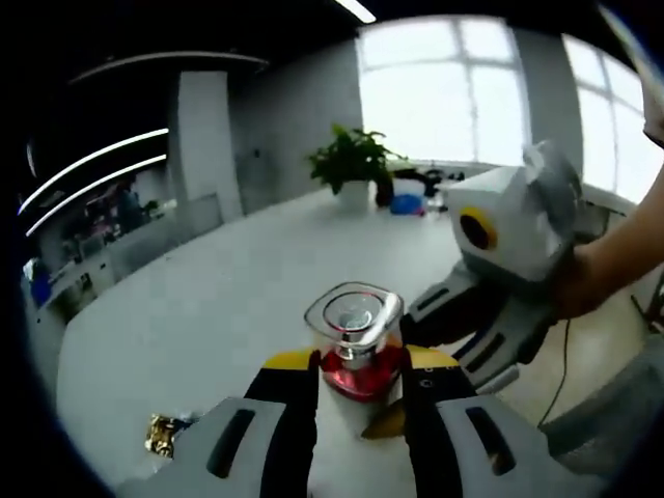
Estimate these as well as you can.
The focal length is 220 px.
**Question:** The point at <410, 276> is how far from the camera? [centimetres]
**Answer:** About 42.3cm.

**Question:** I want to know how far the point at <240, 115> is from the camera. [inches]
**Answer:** About 101.3in.

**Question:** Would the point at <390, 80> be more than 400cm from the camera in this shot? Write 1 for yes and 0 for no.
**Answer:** 0

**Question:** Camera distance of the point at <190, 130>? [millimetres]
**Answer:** About 1632mm.

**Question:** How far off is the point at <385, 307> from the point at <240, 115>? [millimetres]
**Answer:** About 3751mm.

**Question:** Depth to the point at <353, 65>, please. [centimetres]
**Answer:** About 176.6cm.

